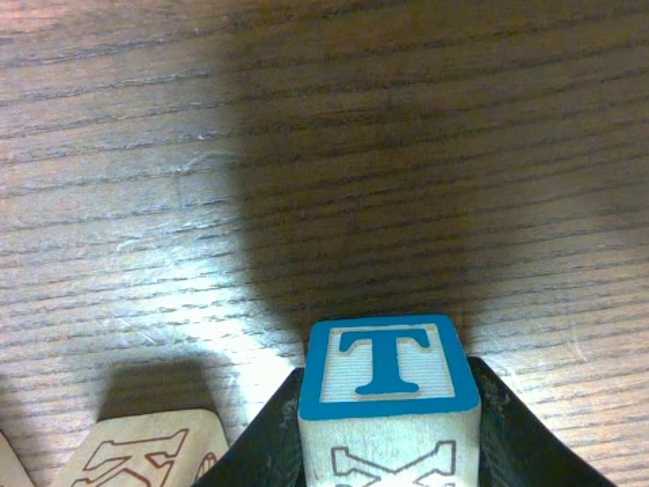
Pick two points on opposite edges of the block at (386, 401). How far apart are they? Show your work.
Real size ≈ 2.9 cm
Edge pixels: (300, 401), (479, 401)
Size in pixels = 479 - 300 = 179 px
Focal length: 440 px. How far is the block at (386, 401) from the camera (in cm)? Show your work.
Depth = focal length * real size / size in pixels = 440 * 2.9 / 179 = 7.1 cm
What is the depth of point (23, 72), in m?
0.077
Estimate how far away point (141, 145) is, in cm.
8.2
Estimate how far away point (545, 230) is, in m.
0.092
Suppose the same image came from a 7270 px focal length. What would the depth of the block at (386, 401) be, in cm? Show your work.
Depth = focal length * real size / size in pixels = 7270 * 2.9 / 179 = 117.8 cm
